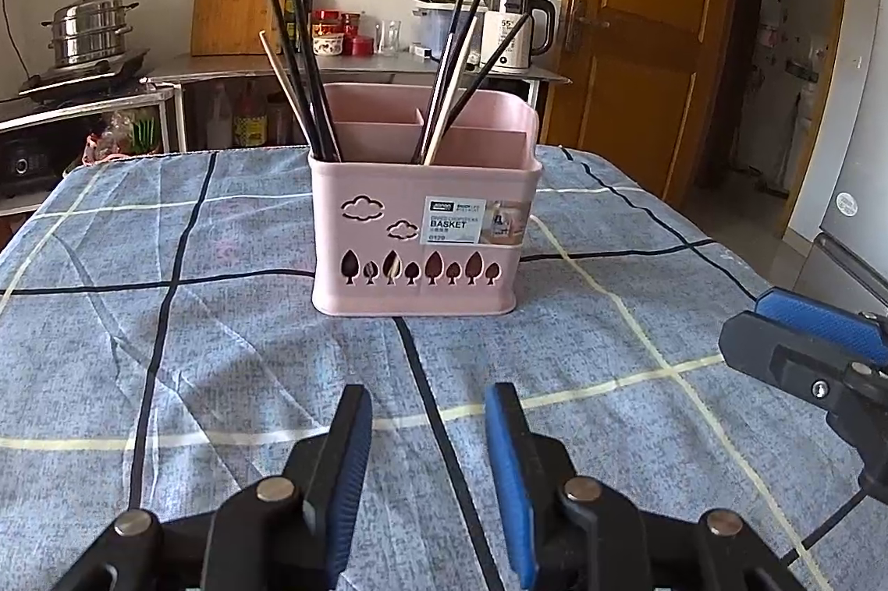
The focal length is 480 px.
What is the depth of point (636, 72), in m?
1.482
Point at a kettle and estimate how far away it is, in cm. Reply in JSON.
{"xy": [508, 7], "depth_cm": 118.3}
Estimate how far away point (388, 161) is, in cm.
31.9
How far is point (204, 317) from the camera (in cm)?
30.3
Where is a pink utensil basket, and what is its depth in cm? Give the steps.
Pixel: (408, 239)
Edges: (313, 199), (532, 199)
Apparent size = 532 − 313 = 219 px
True size ≈ 13.8 cm
Depth = focal length × true size / apparent size = 480 × 13.8 / 219 = 30.2 cm
